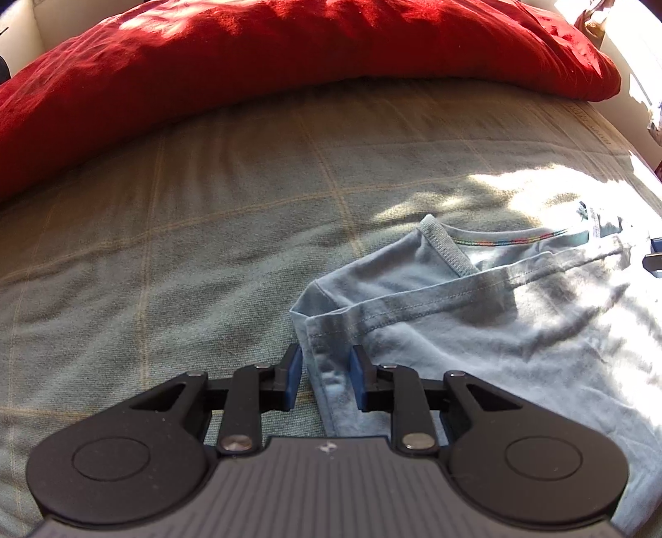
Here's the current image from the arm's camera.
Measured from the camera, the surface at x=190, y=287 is 0.19 meters away.
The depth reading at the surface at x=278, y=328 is 0.18 meters.
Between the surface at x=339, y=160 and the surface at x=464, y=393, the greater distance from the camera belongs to the surface at x=339, y=160.
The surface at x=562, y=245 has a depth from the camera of 0.21 meters.
